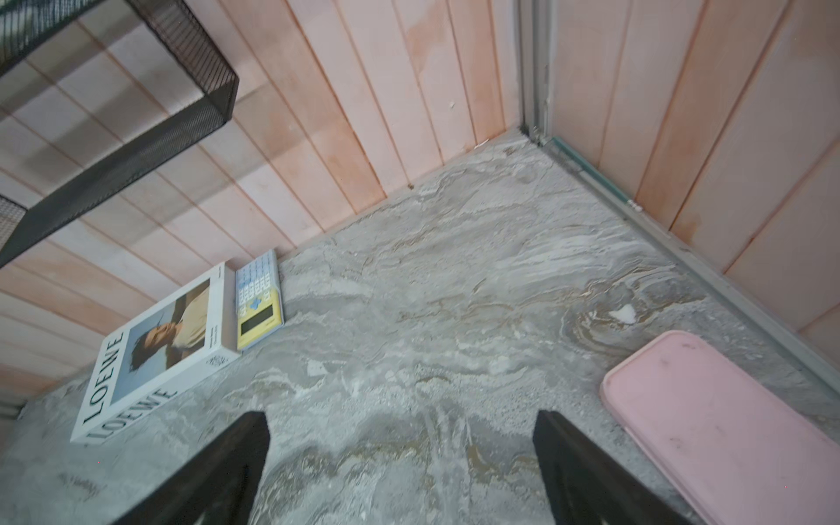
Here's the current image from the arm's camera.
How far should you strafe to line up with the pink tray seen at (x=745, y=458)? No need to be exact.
24 cm right

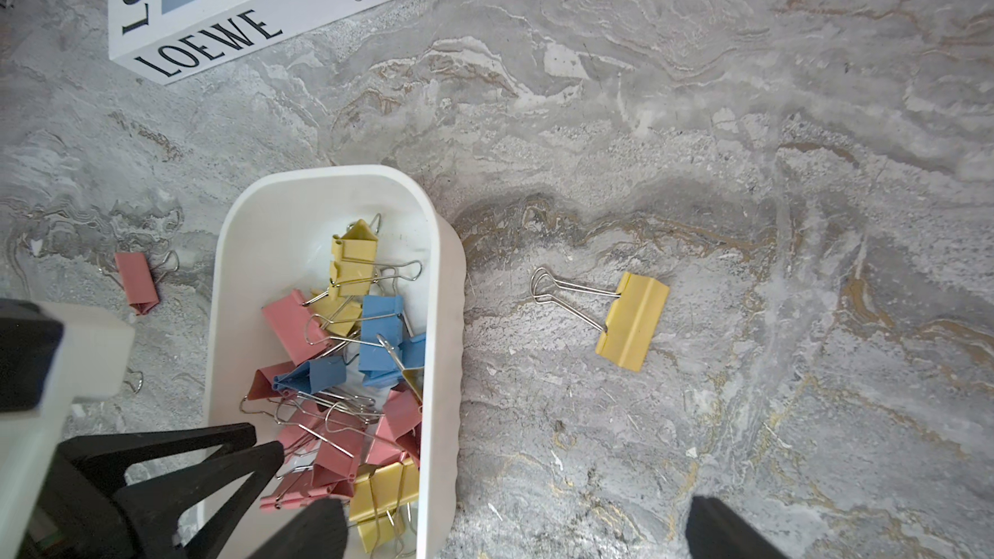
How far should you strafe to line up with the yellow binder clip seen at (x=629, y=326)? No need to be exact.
6 cm right

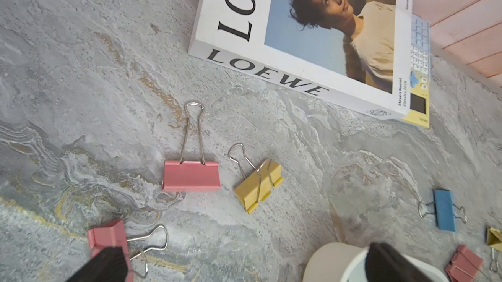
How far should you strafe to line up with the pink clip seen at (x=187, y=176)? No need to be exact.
5 cm left

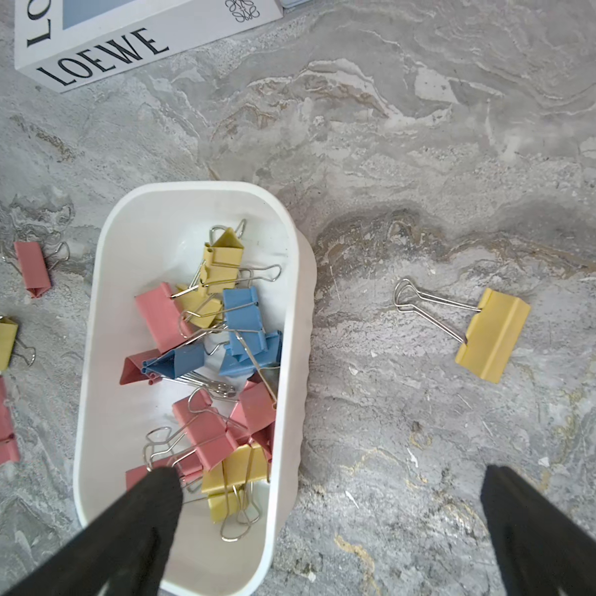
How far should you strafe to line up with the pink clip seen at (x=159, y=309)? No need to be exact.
14 cm left

